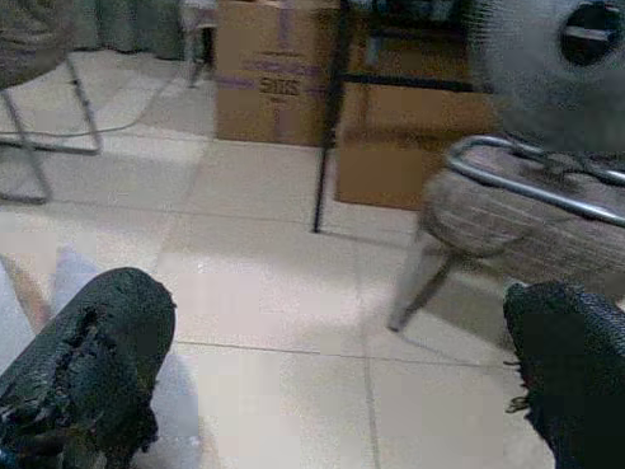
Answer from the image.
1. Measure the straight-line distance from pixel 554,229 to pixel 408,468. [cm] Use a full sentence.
The direct distance between pixel 554,229 and pixel 408,468 works out to 50.4 centimetres.
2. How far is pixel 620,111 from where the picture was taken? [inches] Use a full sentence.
The depth of pixel 620,111 is 35.6 inches.
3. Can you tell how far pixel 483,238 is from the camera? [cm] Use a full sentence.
Along the camera's viewing axis, pixel 483,238 is 96.2 centimetres out.
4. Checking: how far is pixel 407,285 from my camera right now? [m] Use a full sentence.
The range from the camera to pixel 407,285 is 1.150 metres.
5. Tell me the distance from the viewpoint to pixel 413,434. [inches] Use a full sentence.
The camera is separated from pixel 413,434 by 39.4 inches.
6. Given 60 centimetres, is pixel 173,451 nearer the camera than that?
nope
